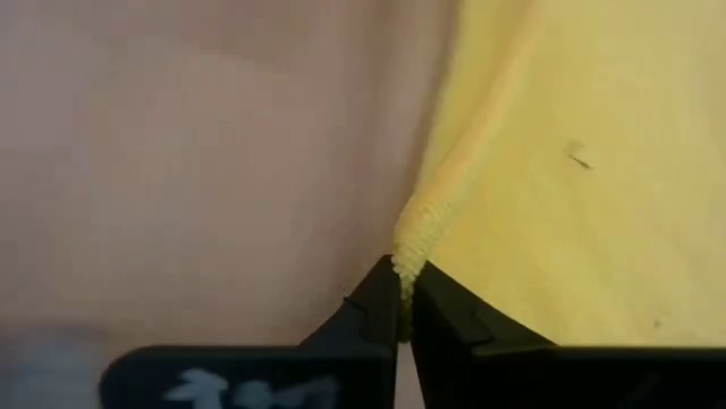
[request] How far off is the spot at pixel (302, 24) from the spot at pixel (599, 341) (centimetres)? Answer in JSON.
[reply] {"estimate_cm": 18}
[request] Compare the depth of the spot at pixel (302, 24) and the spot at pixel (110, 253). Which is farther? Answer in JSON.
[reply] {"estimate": "spot at pixel (302, 24)"}
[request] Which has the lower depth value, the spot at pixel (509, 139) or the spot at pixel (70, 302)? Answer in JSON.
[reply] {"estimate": "spot at pixel (70, 302)"}
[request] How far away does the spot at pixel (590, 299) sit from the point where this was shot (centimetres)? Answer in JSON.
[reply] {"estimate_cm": 15}
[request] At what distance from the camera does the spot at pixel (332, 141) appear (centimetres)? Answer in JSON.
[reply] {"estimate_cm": 14}
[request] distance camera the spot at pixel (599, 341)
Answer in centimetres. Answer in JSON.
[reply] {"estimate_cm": 15}
